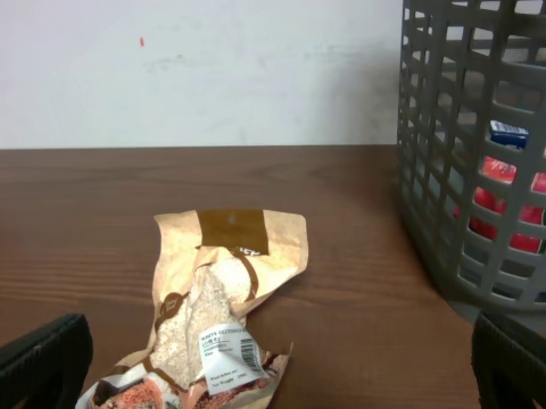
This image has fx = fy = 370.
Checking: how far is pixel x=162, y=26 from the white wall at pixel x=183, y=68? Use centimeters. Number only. 6.4
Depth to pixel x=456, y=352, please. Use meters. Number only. 0.082
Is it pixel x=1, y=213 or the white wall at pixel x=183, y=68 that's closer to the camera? pixel x=1, y=213
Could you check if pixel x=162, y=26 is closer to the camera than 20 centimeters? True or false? False.
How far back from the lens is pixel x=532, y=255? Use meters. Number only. 0.240
